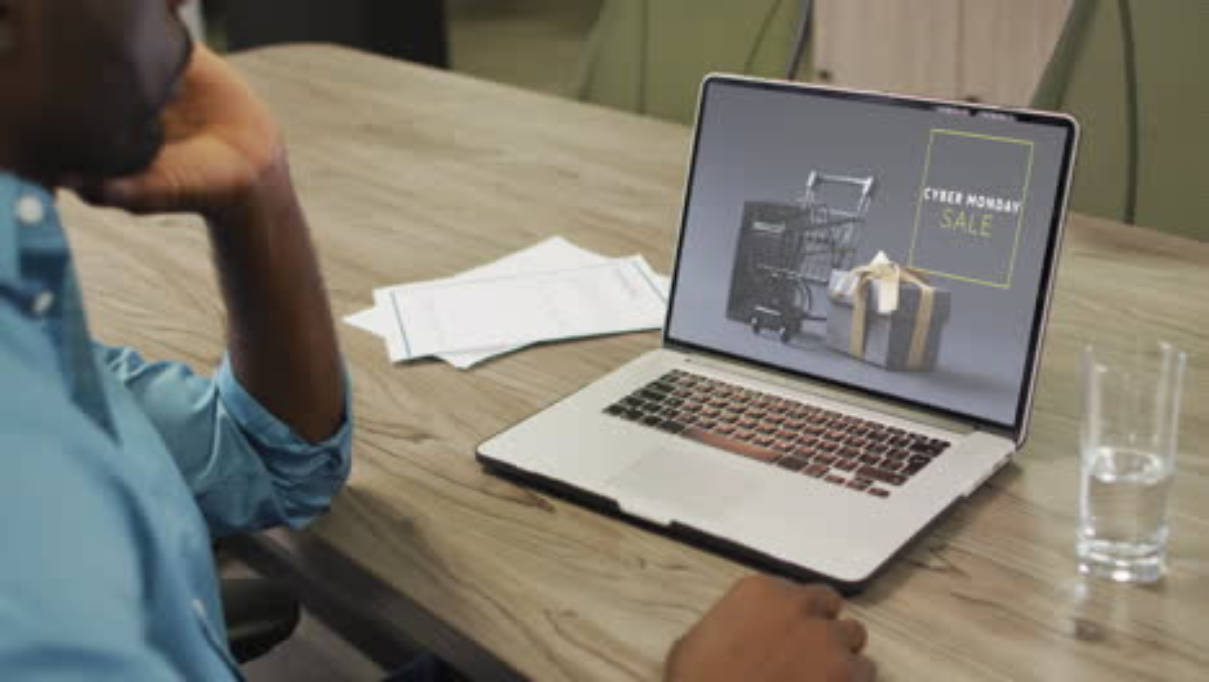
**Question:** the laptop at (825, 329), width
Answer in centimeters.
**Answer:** 41.4

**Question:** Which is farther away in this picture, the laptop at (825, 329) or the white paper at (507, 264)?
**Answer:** white paper

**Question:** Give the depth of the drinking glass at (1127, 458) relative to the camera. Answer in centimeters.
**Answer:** 133.7

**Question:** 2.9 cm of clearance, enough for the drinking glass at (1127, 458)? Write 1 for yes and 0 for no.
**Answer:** 0

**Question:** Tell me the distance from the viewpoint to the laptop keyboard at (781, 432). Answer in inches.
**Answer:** 57.5

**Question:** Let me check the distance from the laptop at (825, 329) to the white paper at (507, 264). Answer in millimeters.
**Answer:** 427

